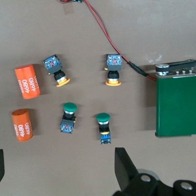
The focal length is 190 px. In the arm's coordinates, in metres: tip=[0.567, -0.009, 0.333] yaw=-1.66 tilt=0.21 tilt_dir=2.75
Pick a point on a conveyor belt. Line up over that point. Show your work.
Conveyor belt: pixel (190, 102)
Going straight down, the gripper lands at: (76, 67)
Gap right in the image ≈ 0.265 m
Gap up in the image ≈ -0.068 m
Image right, in the arm's axes = (cos(yaw), sin(yaw)) = (cos(-1.66), sin(-1.66)) = (-0.089, -0.996)
Image up, in the arm's axes = (-sin(yaw), cos(yaw)) = (0.996, -0.089)
Move = gap right × image right + gap up × image up = 0.265 × (-0.089, -0.996) + (-0.068) × (0.996, -0.089) = (-0.091, -0.258) m
Goal = tip + move = (0.567, -0.009) + (-0.091, -0.258) = (0.476, -0.267) m
Length of the move = √((-0.091)² + (-0.258)²) = 0.274 m
Lined up to begin with (within 0.02 m)? 0.274 ≥ 0.02, so no
